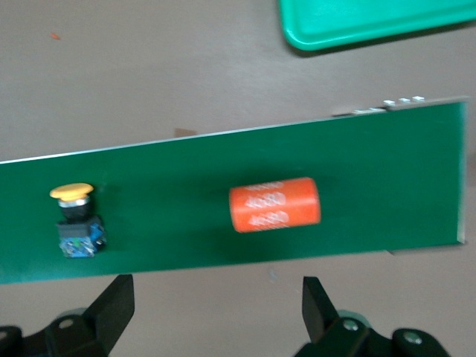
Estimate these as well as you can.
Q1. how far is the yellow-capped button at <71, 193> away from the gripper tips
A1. Around 9.1 in, I'd say.

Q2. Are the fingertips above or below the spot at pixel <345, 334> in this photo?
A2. The fingertips appear above the spot at pixel <345, 334> in the photo.

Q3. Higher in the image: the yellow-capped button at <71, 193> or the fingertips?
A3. The yellow-capped button at <71, 193> is higher in the image.

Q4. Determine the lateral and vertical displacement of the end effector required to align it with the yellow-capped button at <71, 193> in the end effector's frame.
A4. Go 6.7 in to the left and 1.1 in up.

